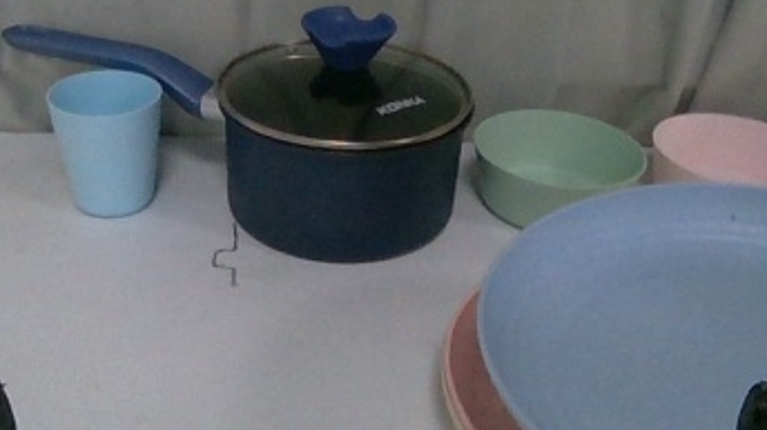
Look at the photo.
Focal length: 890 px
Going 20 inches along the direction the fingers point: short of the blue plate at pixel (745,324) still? no
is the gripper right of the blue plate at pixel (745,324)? no
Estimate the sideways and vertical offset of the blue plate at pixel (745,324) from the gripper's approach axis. 9.6 inches right, then 8.8 inches down
